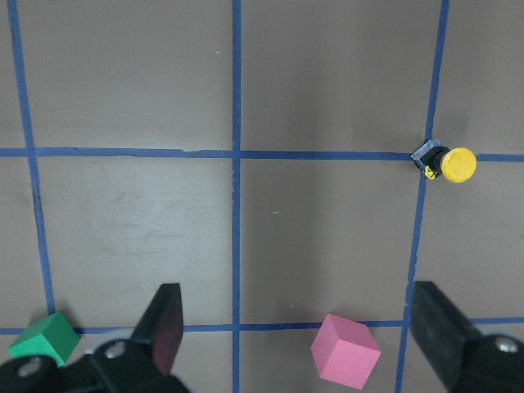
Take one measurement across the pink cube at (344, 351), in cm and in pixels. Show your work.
Physical span ≈ 8.7 cm
Opposite edges: (313, 341), (376, 362)
Apparent span = √((376 − 313)² + (362 − 341)²) = 66 px
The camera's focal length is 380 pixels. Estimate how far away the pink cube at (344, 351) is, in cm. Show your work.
Distance = focal length × physical span ÷ apparent span = 380 × 8.7 ÷ 66 = 50.1 cm
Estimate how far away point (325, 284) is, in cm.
52.0
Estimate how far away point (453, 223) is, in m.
0.513
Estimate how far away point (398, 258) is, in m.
0.519
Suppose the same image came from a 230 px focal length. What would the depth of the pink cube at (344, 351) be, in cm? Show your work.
Distance = focal length × physical span ÷ apparent span = 230 × 8.7 ÷ 66 = 30.3 cm
